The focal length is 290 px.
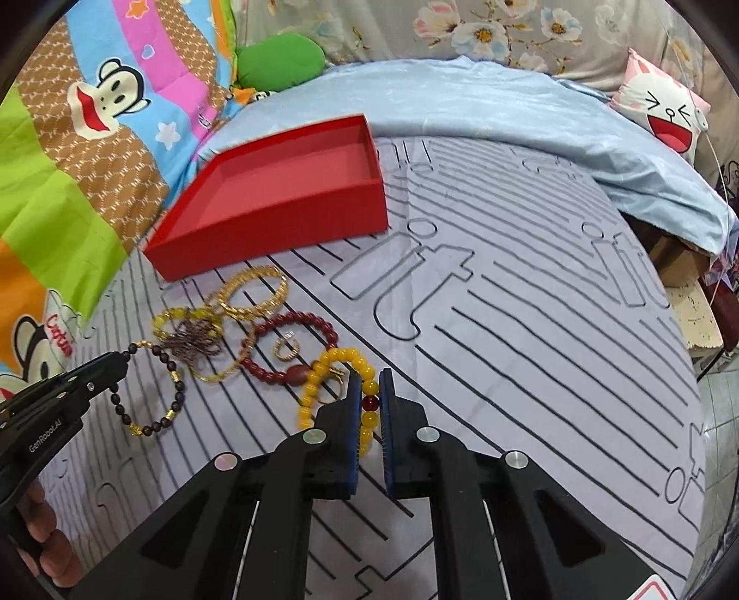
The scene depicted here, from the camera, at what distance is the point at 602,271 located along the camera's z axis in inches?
7.16

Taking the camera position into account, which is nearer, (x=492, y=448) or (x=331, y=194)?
(x=492, y=448)

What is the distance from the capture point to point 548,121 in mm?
349

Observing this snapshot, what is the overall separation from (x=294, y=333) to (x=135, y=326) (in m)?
0.194

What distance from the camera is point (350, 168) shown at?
1.071 ft

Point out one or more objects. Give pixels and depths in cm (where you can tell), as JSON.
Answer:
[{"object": "open red box", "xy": [276, 194], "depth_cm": 31.5}, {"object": "dark red bead bracelet", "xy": [289, 346]}, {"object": "purple tassel", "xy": [191, 341], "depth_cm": 18.2}, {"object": "cartoon face pillow", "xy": [665, 115]}, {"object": "cartoon monkey quilt", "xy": [69, 161]}, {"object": "light blue blanket", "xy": [508, 106], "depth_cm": 38.5}]

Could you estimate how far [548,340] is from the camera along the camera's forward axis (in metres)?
0.159

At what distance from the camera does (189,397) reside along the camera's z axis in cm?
17.2

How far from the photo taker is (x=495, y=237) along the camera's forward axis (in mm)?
220

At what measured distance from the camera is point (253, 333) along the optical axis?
0.191 metres

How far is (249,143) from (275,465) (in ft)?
1.449

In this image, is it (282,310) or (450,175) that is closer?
(282,310)

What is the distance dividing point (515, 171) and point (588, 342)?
0.236 m

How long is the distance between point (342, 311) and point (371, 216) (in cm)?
8.3

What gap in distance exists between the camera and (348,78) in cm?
68.3

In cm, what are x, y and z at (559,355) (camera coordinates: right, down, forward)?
(11.9, 2.8, 15.2)

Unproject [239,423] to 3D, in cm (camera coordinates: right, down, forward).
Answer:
(-8.3, 7.1, 15.8)

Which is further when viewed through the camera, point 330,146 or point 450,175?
point 330,146
